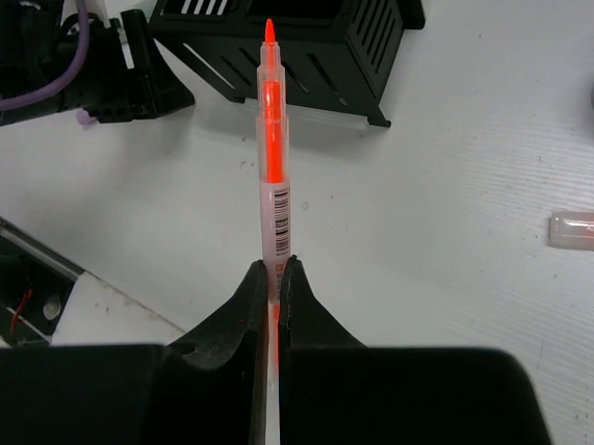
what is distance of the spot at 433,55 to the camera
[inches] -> Approximately 14 in
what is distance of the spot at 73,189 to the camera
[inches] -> Approximately 21 in
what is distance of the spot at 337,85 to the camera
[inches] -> Approximately 13 in
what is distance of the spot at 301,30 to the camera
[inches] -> Approximately 11 in
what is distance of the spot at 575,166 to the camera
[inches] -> Approximately 12 in
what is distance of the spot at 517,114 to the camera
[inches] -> Approximately 13 in
